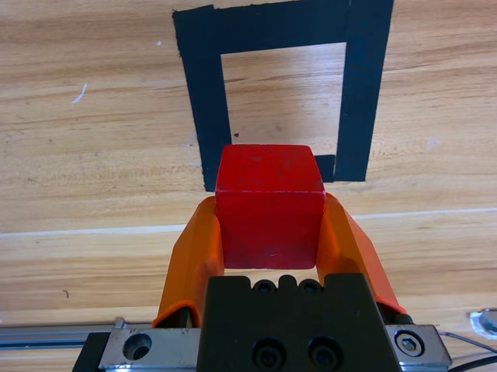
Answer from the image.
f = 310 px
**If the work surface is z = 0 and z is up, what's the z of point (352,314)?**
12.4 cm.

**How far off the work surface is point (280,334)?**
12.8 cm.

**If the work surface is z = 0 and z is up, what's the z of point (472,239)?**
0.0 cm.

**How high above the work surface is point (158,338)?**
12.4 cm.

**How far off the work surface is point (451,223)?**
0.0 cm.

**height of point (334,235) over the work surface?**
8.8 cm.

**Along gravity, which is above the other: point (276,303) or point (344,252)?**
Point (276,303).

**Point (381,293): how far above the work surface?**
11.1 cm.

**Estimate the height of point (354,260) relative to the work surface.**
9.9 cm.

